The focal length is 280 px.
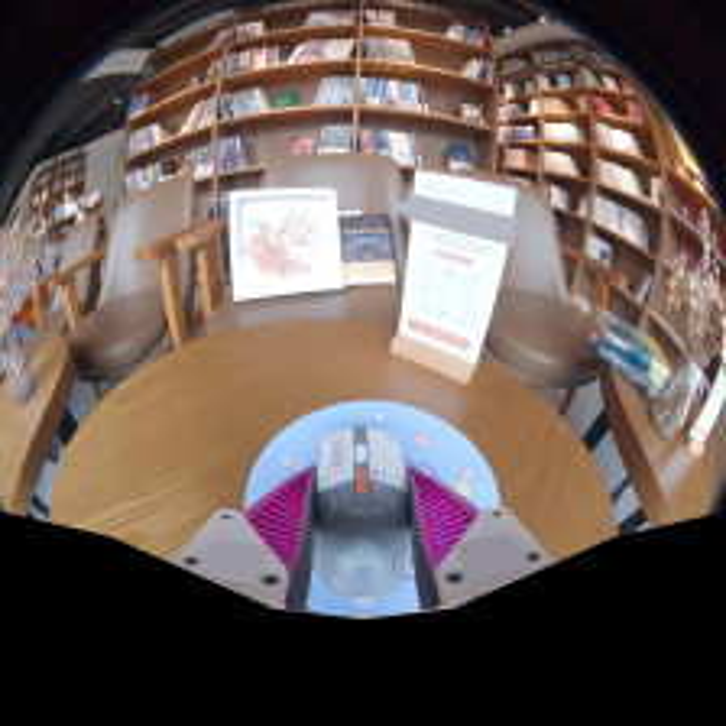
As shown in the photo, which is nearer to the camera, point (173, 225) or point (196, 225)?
point (196, 225)

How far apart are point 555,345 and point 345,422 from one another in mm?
601

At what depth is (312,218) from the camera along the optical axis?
0.659 metres

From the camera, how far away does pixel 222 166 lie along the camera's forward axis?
4.161 ft

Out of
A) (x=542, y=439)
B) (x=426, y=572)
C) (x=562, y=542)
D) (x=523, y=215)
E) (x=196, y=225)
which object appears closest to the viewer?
(x=426, y=572)

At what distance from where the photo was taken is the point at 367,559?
0.123 meters

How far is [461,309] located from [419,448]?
0.149 m

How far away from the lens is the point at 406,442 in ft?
0.788

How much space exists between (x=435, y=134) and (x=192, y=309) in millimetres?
1830

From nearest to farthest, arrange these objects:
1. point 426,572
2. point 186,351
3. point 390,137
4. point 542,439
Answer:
point 426,572 → point 542,439 → point 186,351 → point 390,137

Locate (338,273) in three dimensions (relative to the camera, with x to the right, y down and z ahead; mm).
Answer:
(-63, -227, 708)

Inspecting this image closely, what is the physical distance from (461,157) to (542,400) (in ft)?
6.010

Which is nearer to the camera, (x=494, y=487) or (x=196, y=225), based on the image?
(x=494, y=487)

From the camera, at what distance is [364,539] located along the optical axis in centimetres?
12.5

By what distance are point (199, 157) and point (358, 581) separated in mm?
2081

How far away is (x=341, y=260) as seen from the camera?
2.378ft

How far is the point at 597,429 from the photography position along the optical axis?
49.9 centimetres

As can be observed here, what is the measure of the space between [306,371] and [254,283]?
16.98 inches

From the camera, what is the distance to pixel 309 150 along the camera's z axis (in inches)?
56.21

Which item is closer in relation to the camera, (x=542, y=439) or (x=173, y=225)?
(x=542, y=439)

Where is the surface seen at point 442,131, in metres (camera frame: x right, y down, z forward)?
(0.539, -1.571, 1.381)

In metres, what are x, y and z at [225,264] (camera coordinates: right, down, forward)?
(-1.003, -0.710, 1.804)

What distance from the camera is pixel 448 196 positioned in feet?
0.744
